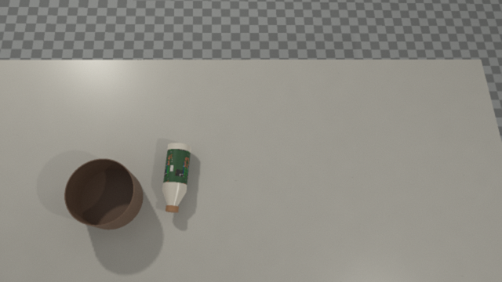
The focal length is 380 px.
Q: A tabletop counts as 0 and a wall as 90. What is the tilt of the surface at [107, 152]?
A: 0°
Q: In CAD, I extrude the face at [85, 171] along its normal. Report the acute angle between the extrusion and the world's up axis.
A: 90°
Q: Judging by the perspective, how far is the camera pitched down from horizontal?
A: 72°
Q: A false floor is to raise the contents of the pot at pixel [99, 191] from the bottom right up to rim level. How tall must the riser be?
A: 9.4 cm
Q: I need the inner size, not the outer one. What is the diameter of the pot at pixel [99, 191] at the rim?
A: 14.5 cm
